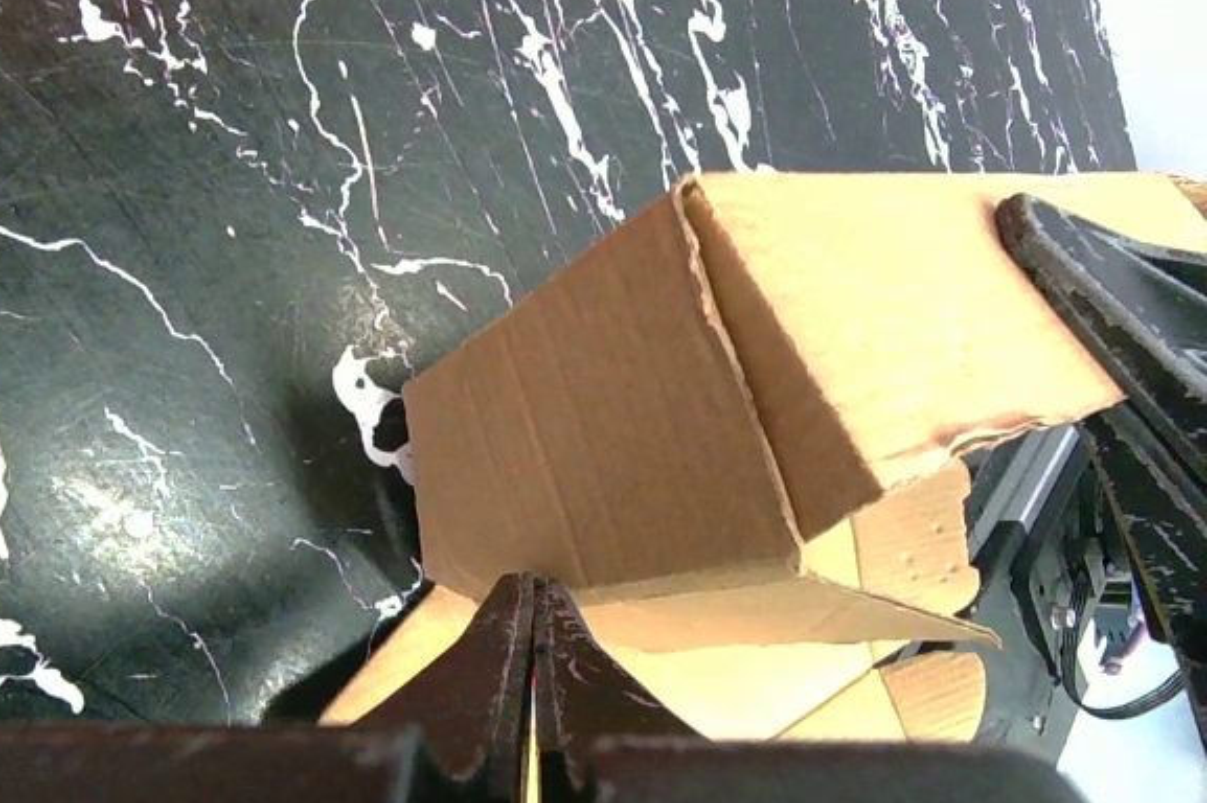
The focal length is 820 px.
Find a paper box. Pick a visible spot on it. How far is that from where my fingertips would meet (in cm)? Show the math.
Where the fingertips would meet: pixel (530, 598), depth: about 14.9 cm
Paper box: pixel (777, 350), depth: about 10.2 cm
Forward = object depth - fingertip depth = 10.2 - 14.9 = -4.7 cm
Right of the fingertips: about 3.2 cm
Down from the fingertips: about -3.7 cm
Straight-line distance = sqrt(forward^2 + right^2 + down^2) = sqrt((-4.7)^2 + 3.2^2 + (-3.7)^2) = 6.8 cm
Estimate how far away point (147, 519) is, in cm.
15.9
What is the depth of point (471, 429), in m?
0.163
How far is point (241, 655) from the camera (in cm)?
16.9
